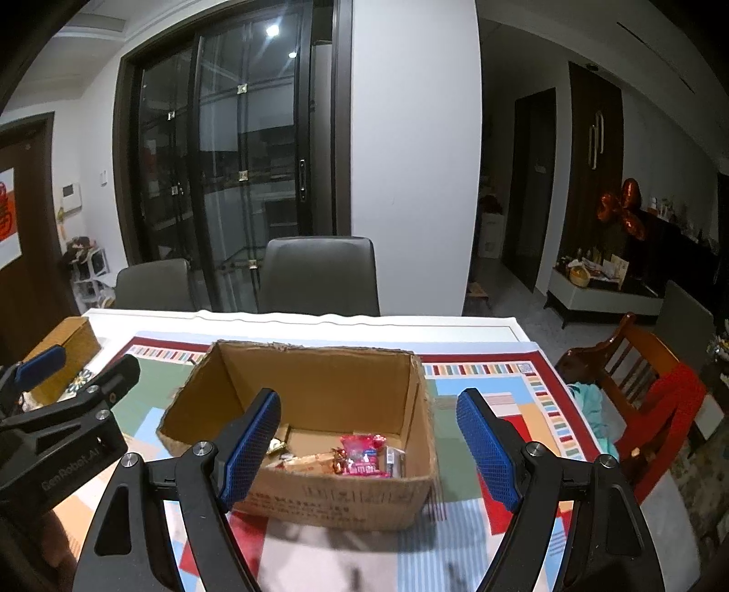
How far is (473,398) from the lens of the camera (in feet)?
0.337

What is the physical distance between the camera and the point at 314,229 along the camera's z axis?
1390 millimetres

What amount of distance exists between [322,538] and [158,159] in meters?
1.984

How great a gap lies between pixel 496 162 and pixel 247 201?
3070 millimetres

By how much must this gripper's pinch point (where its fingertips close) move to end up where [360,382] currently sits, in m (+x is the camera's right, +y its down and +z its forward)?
(-0.010, 0.039, 0.176)

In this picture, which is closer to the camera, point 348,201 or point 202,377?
point 202,377

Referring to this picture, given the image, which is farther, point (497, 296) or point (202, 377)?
point (497, 296)

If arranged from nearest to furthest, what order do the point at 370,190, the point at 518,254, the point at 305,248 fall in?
the point at 305,248, the point at 370,190, the point at 518,254

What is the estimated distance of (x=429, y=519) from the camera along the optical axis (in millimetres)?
248

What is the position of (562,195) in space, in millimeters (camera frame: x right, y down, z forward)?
(1640, -1007, 1816)

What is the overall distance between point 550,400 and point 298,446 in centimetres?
40.9

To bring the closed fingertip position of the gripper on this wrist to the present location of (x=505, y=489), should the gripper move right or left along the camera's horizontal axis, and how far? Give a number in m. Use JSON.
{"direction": "right", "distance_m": 0.040}

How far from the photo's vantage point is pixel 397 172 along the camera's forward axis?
112.7cm

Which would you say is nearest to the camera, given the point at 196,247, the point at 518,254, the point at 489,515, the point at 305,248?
the point at 489,515

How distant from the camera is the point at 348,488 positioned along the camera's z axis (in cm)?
16.8

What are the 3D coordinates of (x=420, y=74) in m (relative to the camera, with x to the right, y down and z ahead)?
(0.225, -1.047, 0.882)

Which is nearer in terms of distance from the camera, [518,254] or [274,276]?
[274,276]

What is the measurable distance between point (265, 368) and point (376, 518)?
0.660 feet

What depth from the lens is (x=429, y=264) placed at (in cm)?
133.9

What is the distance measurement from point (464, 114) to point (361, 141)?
48.7cm

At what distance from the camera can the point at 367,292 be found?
0.866 m

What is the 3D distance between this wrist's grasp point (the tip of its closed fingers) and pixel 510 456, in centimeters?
7.3

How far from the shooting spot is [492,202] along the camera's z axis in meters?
3.071

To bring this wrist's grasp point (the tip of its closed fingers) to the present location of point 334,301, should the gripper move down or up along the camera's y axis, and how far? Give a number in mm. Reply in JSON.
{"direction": "up", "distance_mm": 75}

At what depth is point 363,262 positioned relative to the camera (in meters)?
0.859

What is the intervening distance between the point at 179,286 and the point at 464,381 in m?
0.824

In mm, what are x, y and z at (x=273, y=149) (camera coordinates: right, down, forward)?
(-477, -825, 1178)
